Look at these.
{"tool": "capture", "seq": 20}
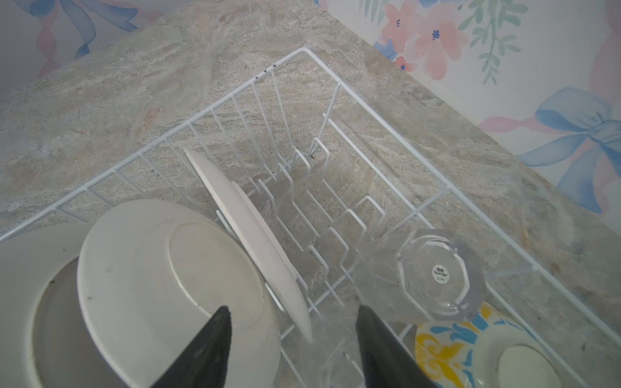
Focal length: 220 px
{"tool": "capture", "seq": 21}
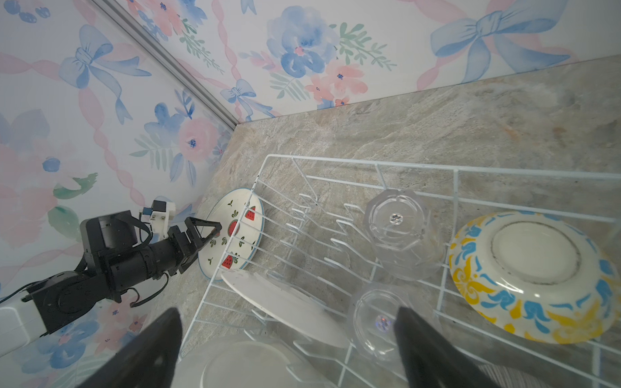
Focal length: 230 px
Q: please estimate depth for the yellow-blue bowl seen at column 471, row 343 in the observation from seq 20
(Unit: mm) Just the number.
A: 189
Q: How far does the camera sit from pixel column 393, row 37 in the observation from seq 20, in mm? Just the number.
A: 390
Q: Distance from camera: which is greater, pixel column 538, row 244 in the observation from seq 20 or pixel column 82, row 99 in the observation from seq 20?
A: pixel column 82, row 99 in the observation from seq 20
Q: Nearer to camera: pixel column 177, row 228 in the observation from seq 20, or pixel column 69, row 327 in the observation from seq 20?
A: pixel column 69, row 327 in the observation from seq 20
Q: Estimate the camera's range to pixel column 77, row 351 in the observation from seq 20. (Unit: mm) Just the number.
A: 115
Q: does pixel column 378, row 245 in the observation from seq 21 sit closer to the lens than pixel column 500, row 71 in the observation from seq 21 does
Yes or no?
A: yes
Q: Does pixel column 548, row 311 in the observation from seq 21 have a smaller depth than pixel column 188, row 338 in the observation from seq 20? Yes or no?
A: no
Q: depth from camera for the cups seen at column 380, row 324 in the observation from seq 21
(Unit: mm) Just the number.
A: 218
